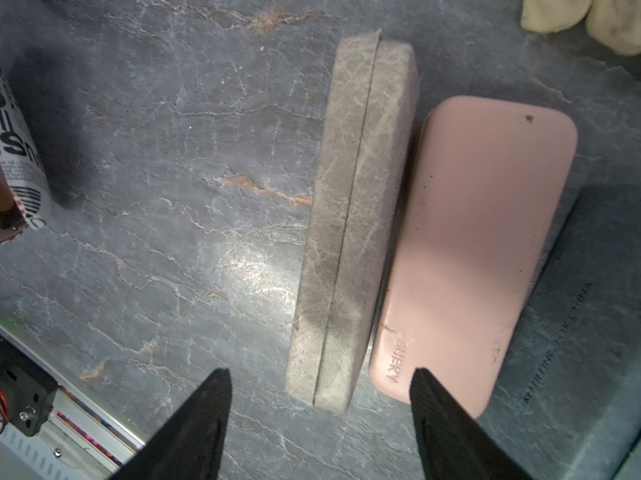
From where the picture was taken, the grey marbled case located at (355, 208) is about 11.4 cm away.
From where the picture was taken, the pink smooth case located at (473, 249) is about 14.0 cm away.
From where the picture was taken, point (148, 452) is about 6.1 cm away.
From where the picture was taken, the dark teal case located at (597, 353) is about 12.0 cm away.
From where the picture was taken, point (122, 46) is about 19.4 cm away.
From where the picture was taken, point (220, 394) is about 8.8 cm away.
